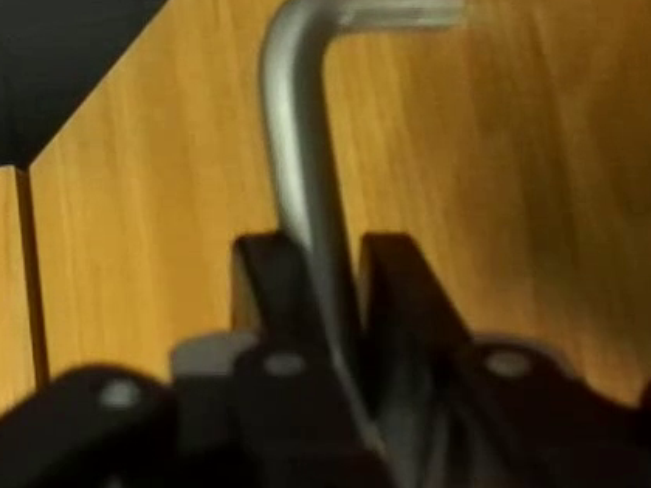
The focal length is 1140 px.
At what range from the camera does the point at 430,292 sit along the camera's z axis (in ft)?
0.50

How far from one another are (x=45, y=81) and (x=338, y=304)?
63.4 centimetres

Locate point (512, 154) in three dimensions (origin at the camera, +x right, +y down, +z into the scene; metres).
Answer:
(0.026, -0.013, 0.169)

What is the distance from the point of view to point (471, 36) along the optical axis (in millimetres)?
175

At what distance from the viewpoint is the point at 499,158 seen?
17.2cm

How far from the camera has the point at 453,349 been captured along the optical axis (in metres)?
0.14

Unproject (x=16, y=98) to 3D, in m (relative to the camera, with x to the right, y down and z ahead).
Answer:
(-0.210, -0.099, 0.751)

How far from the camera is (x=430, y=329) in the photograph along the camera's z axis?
0.473 ft

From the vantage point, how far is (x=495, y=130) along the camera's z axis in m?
0.17

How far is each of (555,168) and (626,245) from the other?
0.02 meters

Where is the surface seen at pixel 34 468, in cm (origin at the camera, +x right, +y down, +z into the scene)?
(-2.7, 2.1, 10.3)

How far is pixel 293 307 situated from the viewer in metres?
0.14

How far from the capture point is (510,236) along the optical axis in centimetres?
17.1

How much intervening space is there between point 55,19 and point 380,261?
0.65m

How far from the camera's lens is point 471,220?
0.588 feet

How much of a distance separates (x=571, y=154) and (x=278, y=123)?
0.04 meters
